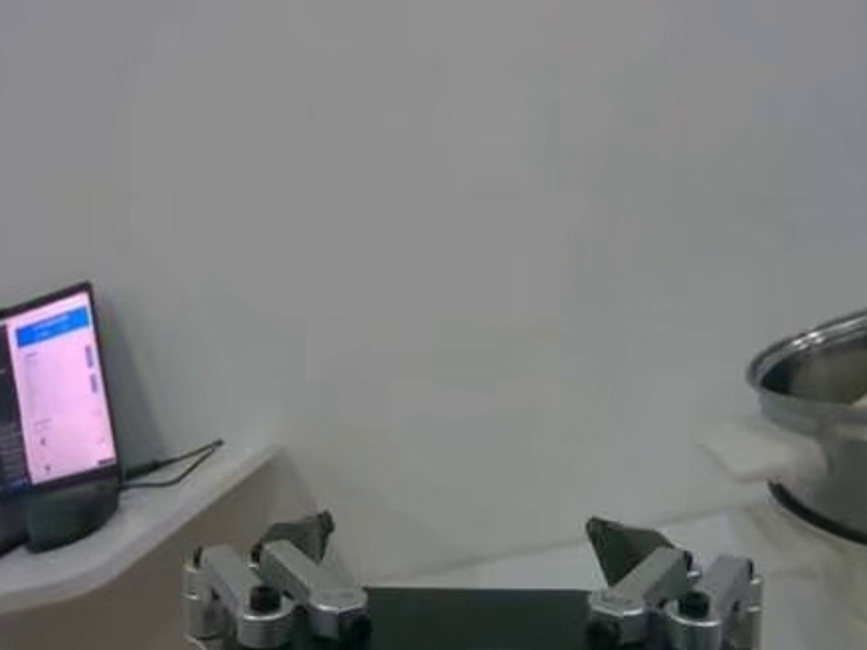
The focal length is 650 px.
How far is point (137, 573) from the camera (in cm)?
88.8
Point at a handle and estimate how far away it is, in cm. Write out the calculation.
Position in the image: (761, 452)
Edge pixels: (703, 449), (822, 449)
Size in the image = 822 - 703 = 119 px
Actual size ~ 6.4 cm
Depth = focal length * actual size / size in the image = 650 * 6.4 / 119 = 35.0 cm
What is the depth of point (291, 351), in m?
0.789
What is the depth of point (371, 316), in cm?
76.2
